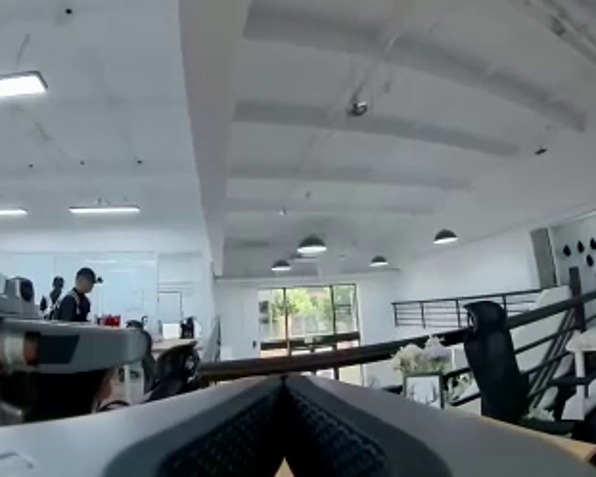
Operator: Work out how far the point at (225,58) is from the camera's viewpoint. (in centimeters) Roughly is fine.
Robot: Close to 101 cm.
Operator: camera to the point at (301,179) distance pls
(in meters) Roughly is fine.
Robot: Depth: 5.51 m.
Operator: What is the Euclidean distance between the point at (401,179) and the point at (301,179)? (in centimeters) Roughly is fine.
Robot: Approximately 215 cm.
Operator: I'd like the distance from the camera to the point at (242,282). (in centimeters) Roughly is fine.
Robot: It's roughly 797 cm from the lens.
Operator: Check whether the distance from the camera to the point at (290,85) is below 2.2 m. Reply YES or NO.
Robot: NO
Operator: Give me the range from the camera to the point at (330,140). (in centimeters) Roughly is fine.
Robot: The depth is 449 cm.
